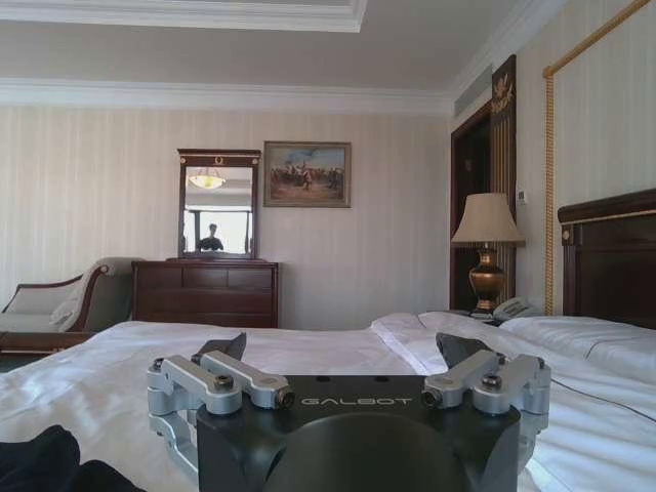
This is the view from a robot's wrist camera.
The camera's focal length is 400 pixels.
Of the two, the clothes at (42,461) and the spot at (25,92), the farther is the spot at (25,92).
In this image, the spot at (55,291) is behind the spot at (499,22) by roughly 0.84 metres.
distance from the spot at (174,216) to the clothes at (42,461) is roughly 3.41 metres
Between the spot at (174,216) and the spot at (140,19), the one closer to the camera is the spot at (140,19).
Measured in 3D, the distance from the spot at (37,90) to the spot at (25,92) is 0.11 metres.
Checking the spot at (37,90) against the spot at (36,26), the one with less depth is the spot at (36,26).
